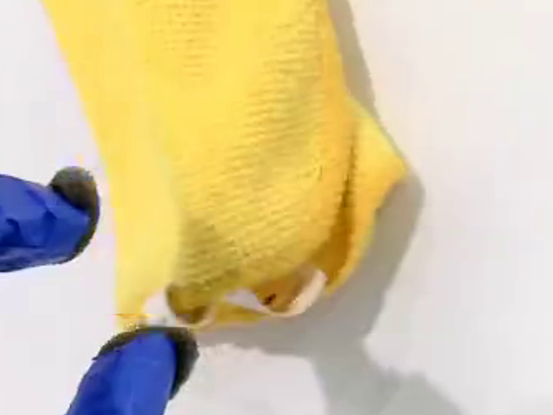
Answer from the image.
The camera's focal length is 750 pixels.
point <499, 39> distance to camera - 175 millimeters
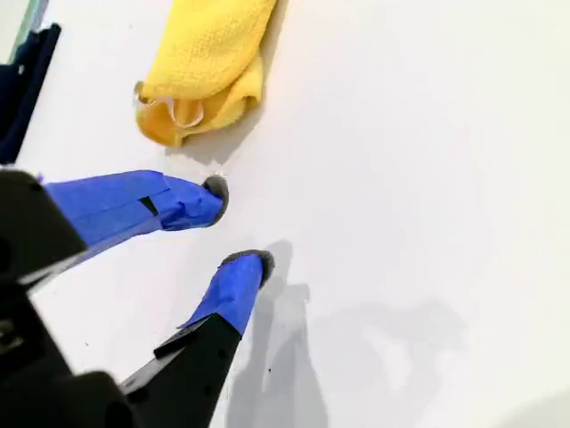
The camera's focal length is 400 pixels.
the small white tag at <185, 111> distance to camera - 221 millimeters
